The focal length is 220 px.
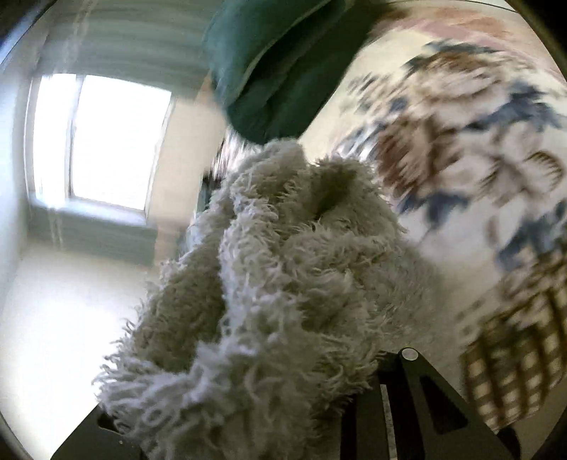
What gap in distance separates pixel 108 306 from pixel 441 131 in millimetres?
2830

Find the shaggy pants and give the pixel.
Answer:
(283, 265)

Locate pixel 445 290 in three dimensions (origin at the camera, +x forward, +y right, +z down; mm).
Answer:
(197, 193, 56)

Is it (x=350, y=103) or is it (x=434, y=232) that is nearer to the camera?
(x=434, y=232)

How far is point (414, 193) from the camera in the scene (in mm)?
257

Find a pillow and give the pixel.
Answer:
(276, 71)

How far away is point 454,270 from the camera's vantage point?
19.3 centimetres

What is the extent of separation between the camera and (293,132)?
0.535 metres

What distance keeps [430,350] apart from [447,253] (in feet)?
0.386

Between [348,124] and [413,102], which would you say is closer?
[413,102]

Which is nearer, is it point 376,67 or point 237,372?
point 237,372

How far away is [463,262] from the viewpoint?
18.4 centimetres

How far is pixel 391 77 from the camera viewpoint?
29.3 centimetres

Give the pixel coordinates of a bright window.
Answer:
(106,141)

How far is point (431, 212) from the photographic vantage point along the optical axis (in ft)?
0.764

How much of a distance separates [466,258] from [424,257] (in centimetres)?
6.0

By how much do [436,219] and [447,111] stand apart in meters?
0.165

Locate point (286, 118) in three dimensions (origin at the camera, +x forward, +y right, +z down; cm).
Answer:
(50.3, 1.4, -32.3)

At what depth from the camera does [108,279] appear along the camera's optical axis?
211.5 centimetres

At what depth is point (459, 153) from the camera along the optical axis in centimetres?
19.4
